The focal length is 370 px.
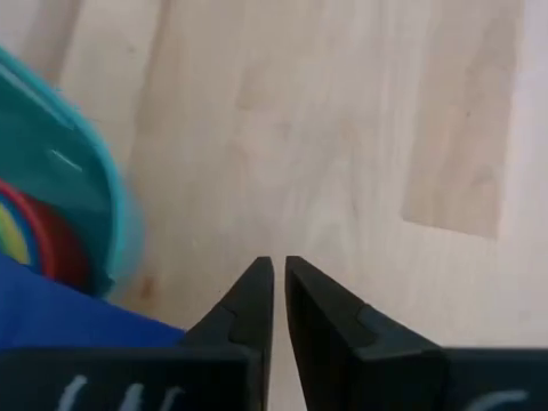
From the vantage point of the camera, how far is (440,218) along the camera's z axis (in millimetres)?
187

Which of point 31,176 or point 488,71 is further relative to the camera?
point 488,71

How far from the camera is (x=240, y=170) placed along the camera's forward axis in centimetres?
18.2

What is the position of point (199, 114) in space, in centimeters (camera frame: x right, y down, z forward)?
(-3.8, -4.6, 18.4)

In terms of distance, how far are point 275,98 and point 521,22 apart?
0.448ft

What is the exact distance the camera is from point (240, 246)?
0.176 m

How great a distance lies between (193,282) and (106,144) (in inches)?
3.20

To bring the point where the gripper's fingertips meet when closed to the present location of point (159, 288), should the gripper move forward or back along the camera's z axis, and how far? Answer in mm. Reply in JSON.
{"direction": "forward", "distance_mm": 60}

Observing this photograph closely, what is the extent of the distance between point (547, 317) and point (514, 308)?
0.016m

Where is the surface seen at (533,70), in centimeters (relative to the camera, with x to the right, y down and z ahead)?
(13.3, -7.0, 20.3)

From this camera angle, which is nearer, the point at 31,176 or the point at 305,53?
the point at 31,176

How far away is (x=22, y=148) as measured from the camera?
172 mm

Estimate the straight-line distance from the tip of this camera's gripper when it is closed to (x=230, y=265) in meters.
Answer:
0.069

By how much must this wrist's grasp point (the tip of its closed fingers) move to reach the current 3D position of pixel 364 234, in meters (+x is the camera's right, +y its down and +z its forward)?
(0.043, -0.005, 0.073)

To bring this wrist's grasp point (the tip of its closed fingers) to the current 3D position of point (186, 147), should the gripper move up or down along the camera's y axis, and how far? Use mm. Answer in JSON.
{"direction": "up", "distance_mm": 48}

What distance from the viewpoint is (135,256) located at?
17.1cm

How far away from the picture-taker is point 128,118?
18.0 centimetres

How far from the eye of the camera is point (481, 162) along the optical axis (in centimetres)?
19.3

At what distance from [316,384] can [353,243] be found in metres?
0.111

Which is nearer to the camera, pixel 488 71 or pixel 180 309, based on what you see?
pixel 180 309

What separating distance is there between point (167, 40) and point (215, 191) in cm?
8.4

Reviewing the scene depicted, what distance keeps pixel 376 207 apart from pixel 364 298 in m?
0.044

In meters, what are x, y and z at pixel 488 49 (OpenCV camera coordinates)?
(0.110, -0.081, 0.202)

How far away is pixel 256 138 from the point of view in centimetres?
18.5

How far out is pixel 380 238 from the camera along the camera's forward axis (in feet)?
0.600
